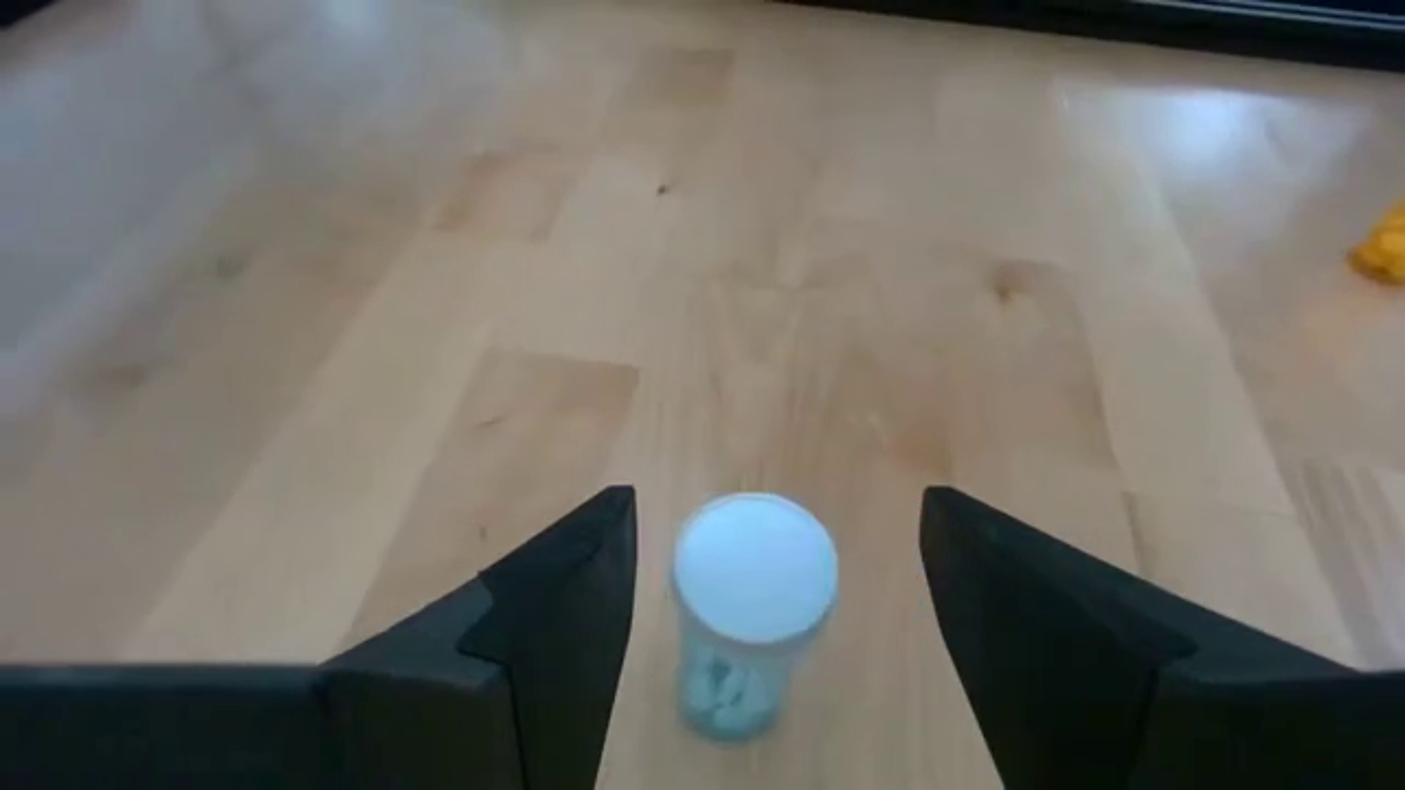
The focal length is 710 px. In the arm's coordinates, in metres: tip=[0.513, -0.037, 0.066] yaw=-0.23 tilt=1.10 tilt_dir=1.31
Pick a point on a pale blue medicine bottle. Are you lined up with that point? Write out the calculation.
Pale blue medicine bottle: at (754, 597)
Where the gripper would land, going straight down: (773, 526)
Error right in the image ~ -0.004 m
Error up in the image ~ -0.011 m
Image right, in the arm's axes = (cos(yaw), sin(yaw)) = (cos(-0.23), sin(-0.23)) = (0.974, -0.228)
Image up, in the arm's axes = (-sin(yaw), cos(yaw)) = (0.228, 0.974)
Move = error right * image right + error up * image up = -0.004 * (0.974, -0.228) + (-0.011) * (0.228, 0.974) = (-0.006, -0.010) m
Target = tip + move = (0.513, -0.037) + (-0.006, -0.010) = (0.507, -0.047) m
Distance to move = sqrt((-0.006)**2 + (-0.010)**2) = 0.012 m
Lined up (within 0.02 m)? 0.012 < 0.02, so yes
